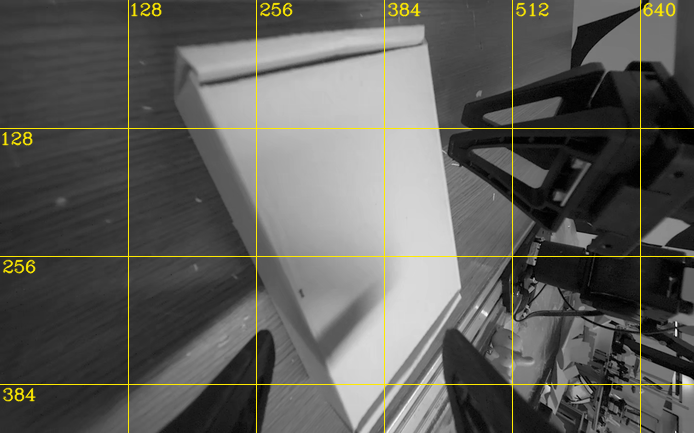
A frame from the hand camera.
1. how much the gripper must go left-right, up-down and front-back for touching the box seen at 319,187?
1.2 cm to the left; 5.5 cm up; 1.8 cm forward.
